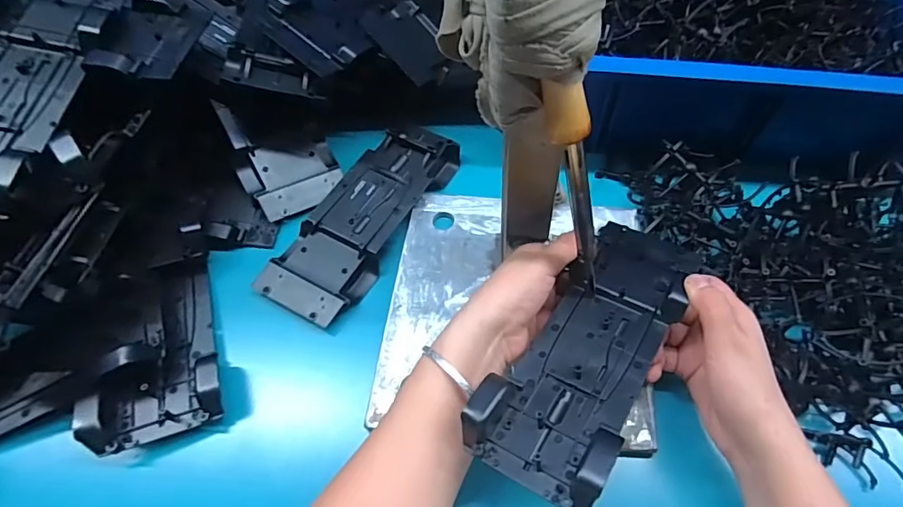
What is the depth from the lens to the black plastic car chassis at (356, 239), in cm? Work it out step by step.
Opposite edges: (438, 134), (288, 311)
True span across the view ≈ 19.1 cm
Apparent span = √((438 − 288)² + (311 − 134)²) = 232 px
Focal length ≈ 500 px
Depth = focal length × true span ÷ apparent span = 500 × 19.1 ÷ 232 = 41.2 cm
